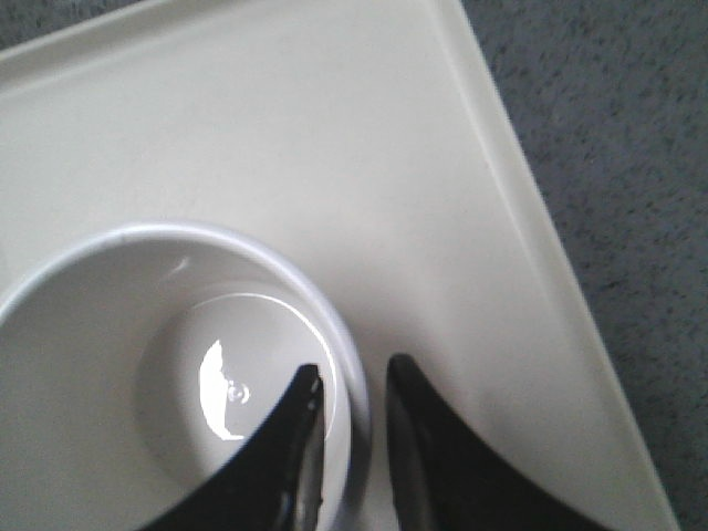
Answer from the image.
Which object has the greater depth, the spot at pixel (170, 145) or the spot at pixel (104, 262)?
the spot at pixel (170, 145)
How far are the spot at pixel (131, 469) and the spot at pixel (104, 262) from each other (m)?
0.08 m
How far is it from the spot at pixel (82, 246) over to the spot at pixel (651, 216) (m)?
0.20 m
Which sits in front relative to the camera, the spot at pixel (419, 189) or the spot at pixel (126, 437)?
the spot at pixel (126, 437)
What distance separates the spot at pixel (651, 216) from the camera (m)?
0.21 m
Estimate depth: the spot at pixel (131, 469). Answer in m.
0.17 m
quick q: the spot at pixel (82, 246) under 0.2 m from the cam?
yep
